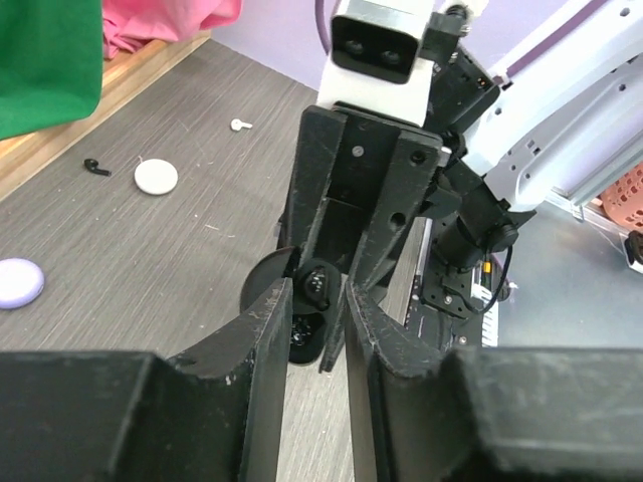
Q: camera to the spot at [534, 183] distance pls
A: 16.3 inches
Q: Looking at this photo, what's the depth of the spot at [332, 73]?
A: 8.0 inches
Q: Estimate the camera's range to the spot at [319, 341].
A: 6.8 inches
